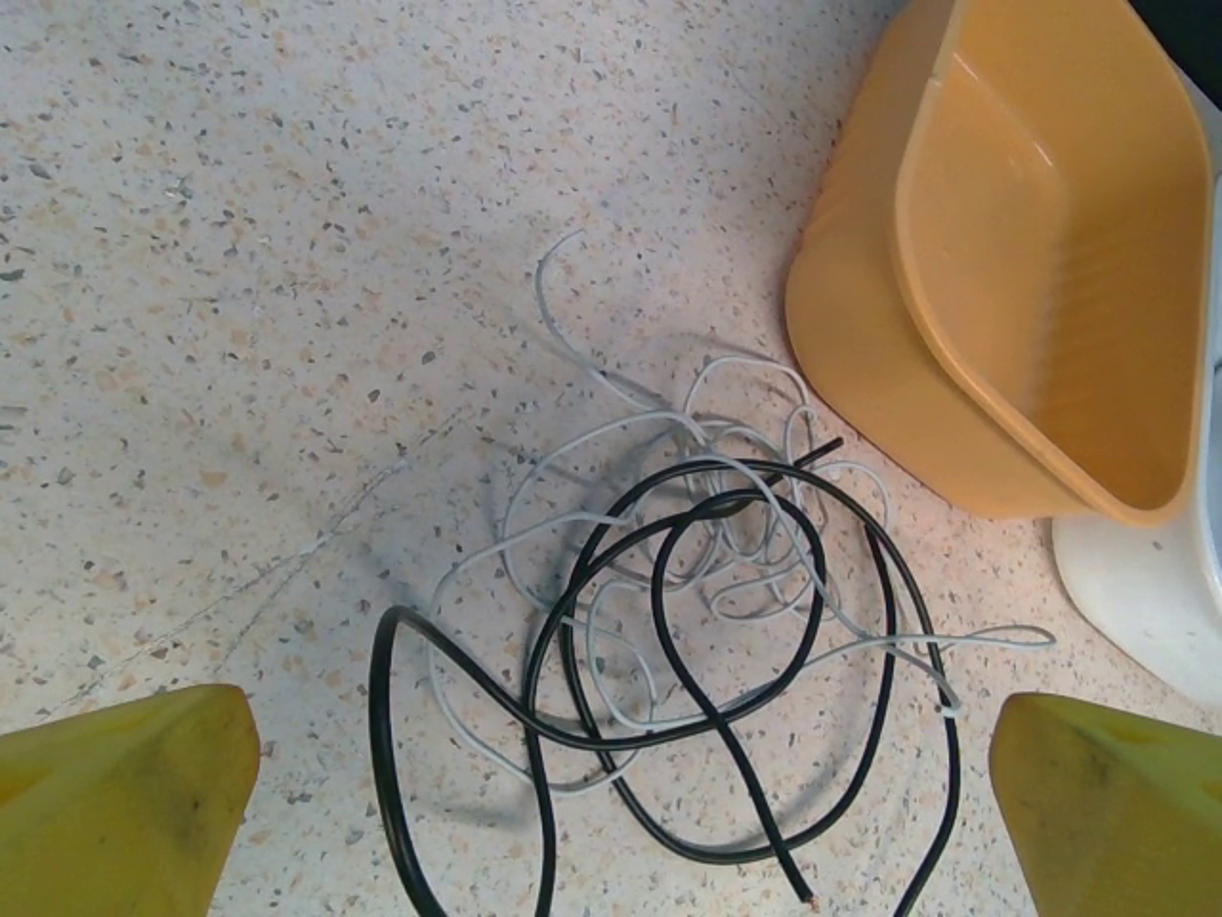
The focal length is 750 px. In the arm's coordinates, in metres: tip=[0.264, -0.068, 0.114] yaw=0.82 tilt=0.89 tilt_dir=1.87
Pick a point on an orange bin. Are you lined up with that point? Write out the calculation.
Orange bin: at (995, 297)
Spot straight below the gripper: (400, 697)
Gap right in the image ≈ 0.254 m
Gap up in the image ≈ 0.170 m
Image right, in the arm's axes = (cos(yaw), sin(yaw)) = (cos(0.82), sin(0.82)) = (0.682, 0.731)
Image up, in the arm's axes = (-sin(yaw), cos(yaw)) = (-0.731, 0.682)
Move = gap right · image right + gap up · image up = 0.254 · (0.682, 0.731) + 0.170 · (-0.731, 0.682) = (0.049, 0.302) m
New position = tip + move = (0.264, -0.068) + (0.049, 0.302) = (0.313, 0.234) m
Distance to move = √(0.049² + 0.302²) = 0.306 m
Lined up (within 0.02 m)? 0.306 ≥ 0.02, so no
